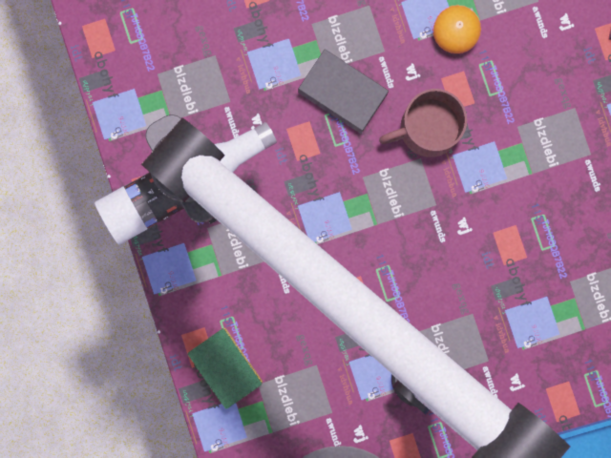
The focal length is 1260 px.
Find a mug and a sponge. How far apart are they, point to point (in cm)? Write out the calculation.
Mug: at (431, 123), depth ≈ 178.2 cm
Sponge: at (225, 367), depth ≈ 172.8 cm
Offset in the image plane ≈ 44.5 cm
Depth offset = 178.2 - 172.8 = 5.4 cm
Total distance = √(offset in the image plane² + depth offset²) = √(44.5² + 5.4²) = 44.8 cm
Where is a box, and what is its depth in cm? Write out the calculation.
Position in the image: (343, 91)
Edge pixels: (310, 70), (375, 112)
Size in the image = √((375 - 310)² + (112 - 70)²) = 77 px
True size ≈ 10.8 cm
Distance from the camera = focal length × true size / size in the image = 1260 × 10.8 / 77 = 176.7 cm
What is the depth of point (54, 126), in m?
2.487
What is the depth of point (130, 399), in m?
2.456
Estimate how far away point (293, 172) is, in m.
1.782
